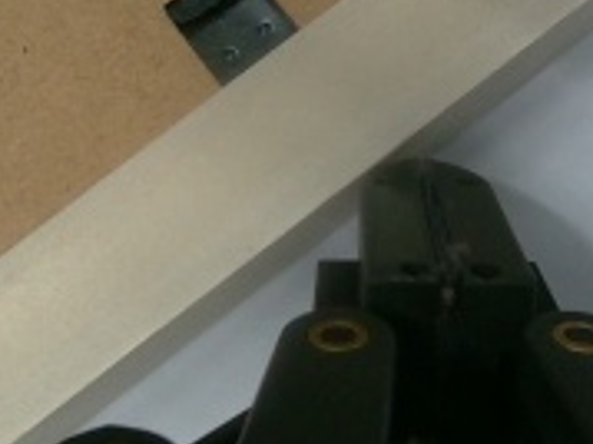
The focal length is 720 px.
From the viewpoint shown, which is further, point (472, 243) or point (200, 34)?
point (200, 34)

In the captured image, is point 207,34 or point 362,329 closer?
point 362,329

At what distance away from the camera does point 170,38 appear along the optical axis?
151mm

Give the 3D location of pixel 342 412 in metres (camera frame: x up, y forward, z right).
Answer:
(-0.016, 0.061, 0.004)

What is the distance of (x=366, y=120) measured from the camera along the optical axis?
117 mm

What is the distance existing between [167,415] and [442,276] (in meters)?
0.069

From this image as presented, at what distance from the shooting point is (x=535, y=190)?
131mm

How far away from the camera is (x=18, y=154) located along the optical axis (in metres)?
0.152

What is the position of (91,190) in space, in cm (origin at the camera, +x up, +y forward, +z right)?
(0.6, 13.8, -3.8)

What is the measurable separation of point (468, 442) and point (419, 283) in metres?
0.018

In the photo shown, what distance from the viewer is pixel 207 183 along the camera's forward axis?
0.414 feet

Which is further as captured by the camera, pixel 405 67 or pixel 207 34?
pixel 207 34

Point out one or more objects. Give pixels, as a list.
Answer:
- metal hanger clip [230, 18]

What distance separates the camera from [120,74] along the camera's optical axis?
15.1 centimetres

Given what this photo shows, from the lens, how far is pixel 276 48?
0.443ft

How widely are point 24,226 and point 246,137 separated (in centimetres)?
5.0

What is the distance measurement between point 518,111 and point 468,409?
71mm

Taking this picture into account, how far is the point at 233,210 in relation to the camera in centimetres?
12.1
